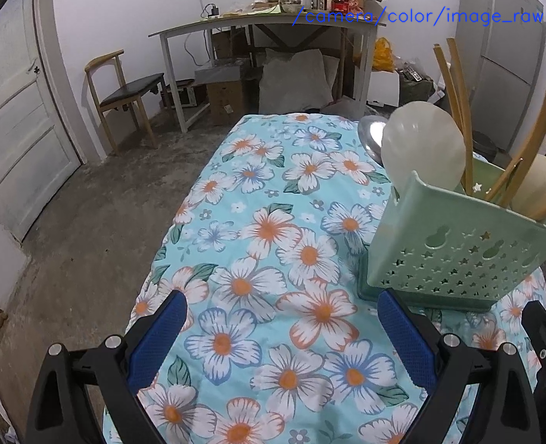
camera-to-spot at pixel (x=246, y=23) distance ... 83.9cm
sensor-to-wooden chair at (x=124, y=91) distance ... 112.3cm
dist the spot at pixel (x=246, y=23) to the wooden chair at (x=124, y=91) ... 86.9cm
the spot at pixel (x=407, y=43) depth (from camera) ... 142.7cm
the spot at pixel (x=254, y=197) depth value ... 29.2cm
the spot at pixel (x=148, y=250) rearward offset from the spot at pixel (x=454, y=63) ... 77.9cm
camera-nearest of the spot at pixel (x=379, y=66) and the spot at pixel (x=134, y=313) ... The spot at pixel (x=134, y=313)
